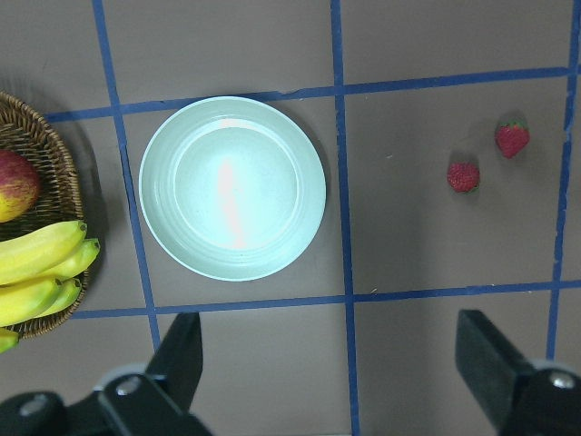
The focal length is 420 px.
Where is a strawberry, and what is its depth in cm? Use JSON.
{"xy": [463, 174], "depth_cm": 43.2}
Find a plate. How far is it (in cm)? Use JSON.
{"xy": [232, 188], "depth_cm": 46.2}
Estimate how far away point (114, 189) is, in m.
0.47
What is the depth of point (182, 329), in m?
0.13
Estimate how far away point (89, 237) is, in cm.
48.9
